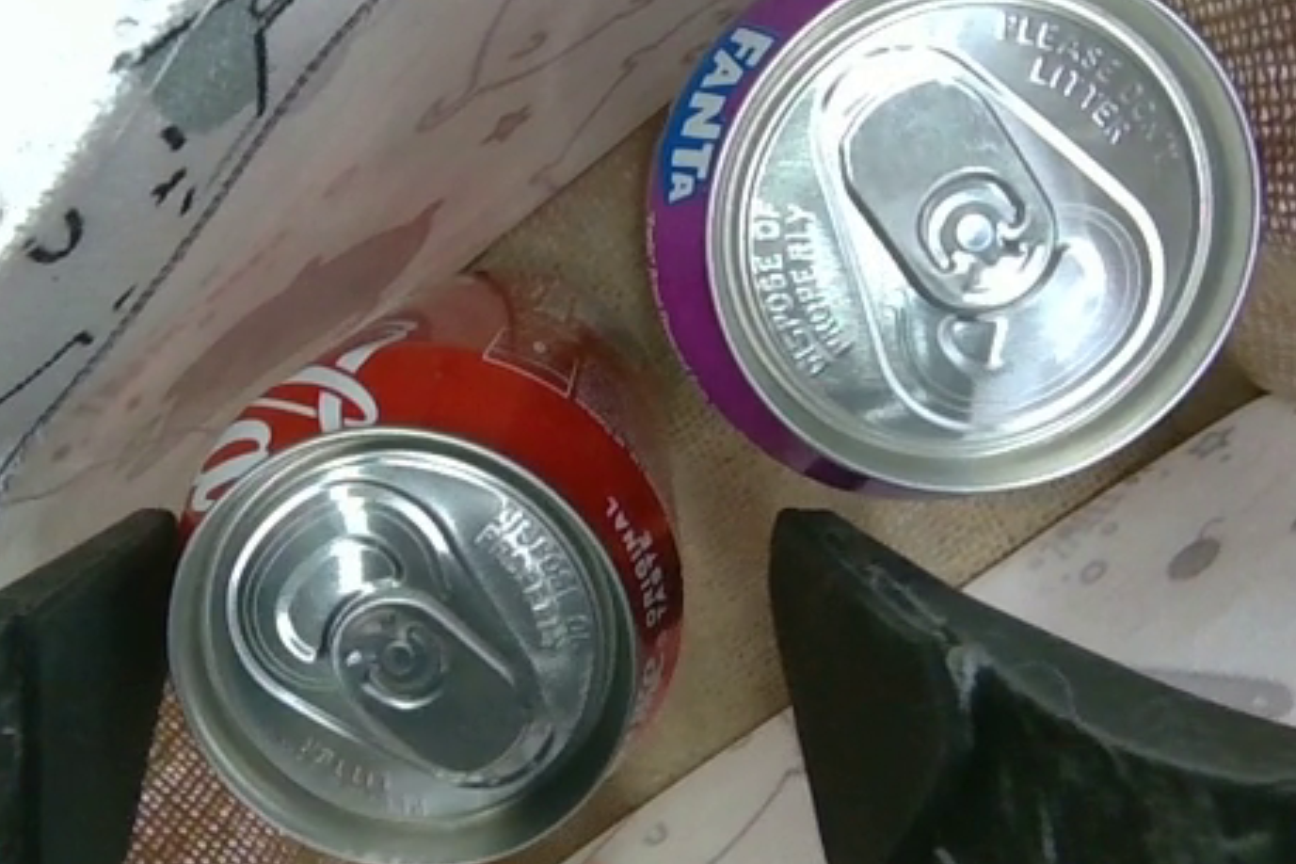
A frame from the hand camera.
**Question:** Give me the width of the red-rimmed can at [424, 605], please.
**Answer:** 0.062 meters.

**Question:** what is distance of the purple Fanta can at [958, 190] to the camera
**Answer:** 0.109 meters.

